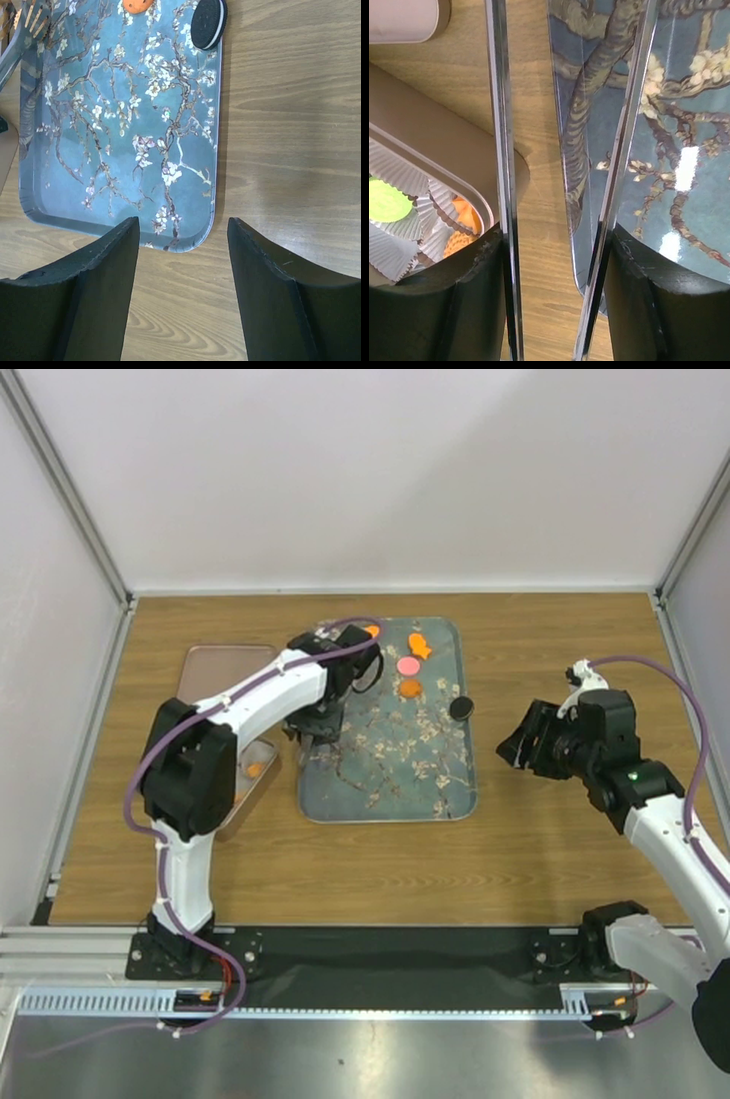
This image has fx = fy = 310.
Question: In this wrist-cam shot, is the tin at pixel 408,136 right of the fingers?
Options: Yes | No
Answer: No

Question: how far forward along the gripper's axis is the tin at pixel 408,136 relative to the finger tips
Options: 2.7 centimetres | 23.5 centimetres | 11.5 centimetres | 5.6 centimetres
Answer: 5.6 centimetres

